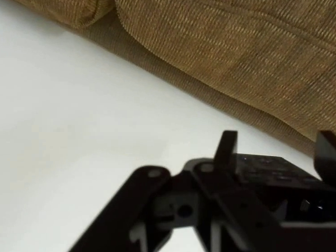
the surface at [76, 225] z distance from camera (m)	0.57
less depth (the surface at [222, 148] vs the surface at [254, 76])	surface at [222, 148]
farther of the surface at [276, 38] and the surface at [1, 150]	surface at [1, 150]
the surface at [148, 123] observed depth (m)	0.53
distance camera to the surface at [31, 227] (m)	0.58
